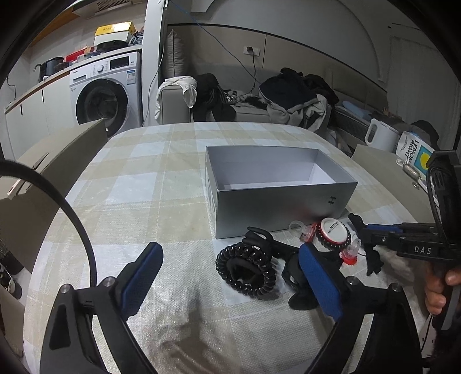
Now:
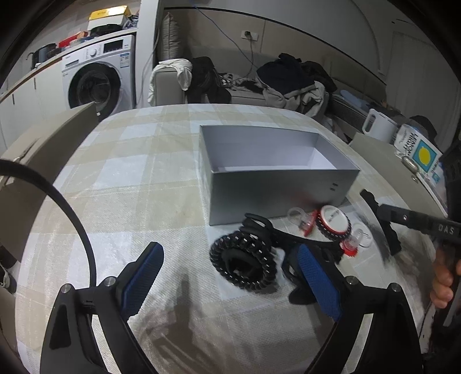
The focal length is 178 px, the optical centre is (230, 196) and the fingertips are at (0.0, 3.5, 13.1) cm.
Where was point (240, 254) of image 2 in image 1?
[243, 262]
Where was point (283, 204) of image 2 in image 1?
[284, 218]
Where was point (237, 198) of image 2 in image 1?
[240, 213]
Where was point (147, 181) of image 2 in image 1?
[158, 198]
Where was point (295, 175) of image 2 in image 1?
[296, 190]
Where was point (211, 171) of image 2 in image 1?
[217, 189]
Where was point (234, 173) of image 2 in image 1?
[238, 191]
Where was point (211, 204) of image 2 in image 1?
[217, 219]
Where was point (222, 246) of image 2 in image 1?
[227, 255]
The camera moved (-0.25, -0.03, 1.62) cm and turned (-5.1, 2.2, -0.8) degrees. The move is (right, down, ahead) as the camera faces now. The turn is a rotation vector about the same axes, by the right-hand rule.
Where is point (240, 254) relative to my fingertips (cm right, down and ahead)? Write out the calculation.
Same point in image 1: (243, 262)
Lens distortion: small
Without the rotation = (243, 262) rotated by (5.1, -2.2, 0.8) degrees = (235, 245)
Disparity in y = 245 − 254 = -9 px, too small to triangulate
Depth by eye ≈ 10.9 cm
Right of the camera ≈ 0.7 cm
Down from the camera ≈ 3.7 cm
From the fingertips = (right, down, depth) − fingertips = (0.7, 3.7, 10.9) − (0.0, 3.5, 13.1) = (0.7, 0.2, -2.2) cm
Between the fingers? yes
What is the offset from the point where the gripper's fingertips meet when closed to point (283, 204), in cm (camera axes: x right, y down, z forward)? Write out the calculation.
Same point in image 1: (284, 218)
Lens distortion: small
Without the rotation = (284, 218) rotated by (5.1, -2.2, 0.8) degrees = (276, 203)
Disparity in x = 276 − 283 = -7 px, too small to triangulate
Depth by eye ≈ 17.5 cm
Right of the camera = (x − centre x) × depth / focal length = (283 − 230) × 17.5 / 178 = 5.2 cm
Down from the camera = (y − centre y) × depth / focal length = (204 − 196) × 17.5 / 178 = 0.8 cm
From the fingertips = (right, down, depth) − fingertips = (5.2, 0.8, 17.5) − (0.0, 3.5, 13.1) = (5.2, -2.7, 4.4) cm
Between the fingers? no
